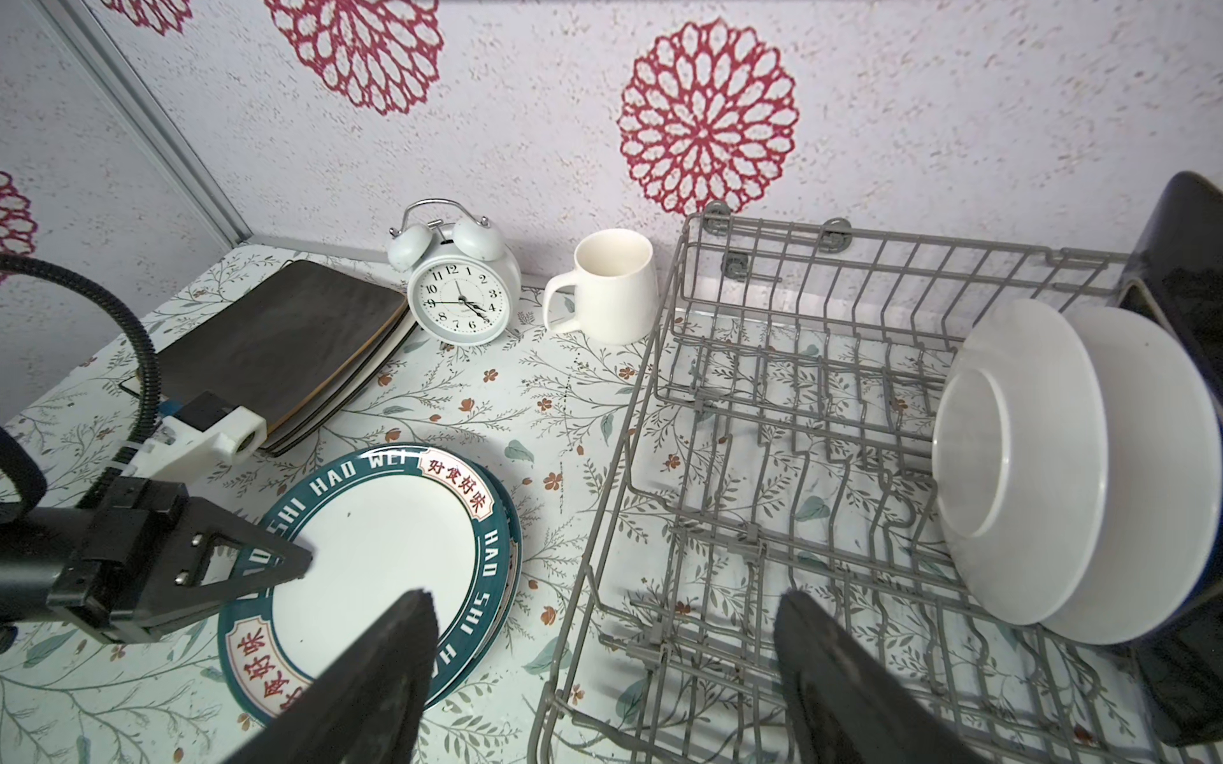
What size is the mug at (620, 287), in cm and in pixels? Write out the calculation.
Actual size ≈ 10.3 cm
Opposite edges: (559, 275), (657, 295)
Size in the image = √((657 − 559)² + (295 − 275)²) = 100 px
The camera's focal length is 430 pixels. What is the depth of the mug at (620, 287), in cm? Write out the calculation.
Depth = focal length × actual size / size in the image = 430 × 10.3 / 100 = 44.3 cm
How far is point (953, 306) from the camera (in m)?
0.448
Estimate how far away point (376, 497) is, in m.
0.355
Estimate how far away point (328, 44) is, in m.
0.456
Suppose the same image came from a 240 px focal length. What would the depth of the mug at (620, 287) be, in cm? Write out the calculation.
Depth = focal length × actual size / size in the image = 240 × 10.3 / 100 = 24.7 cm
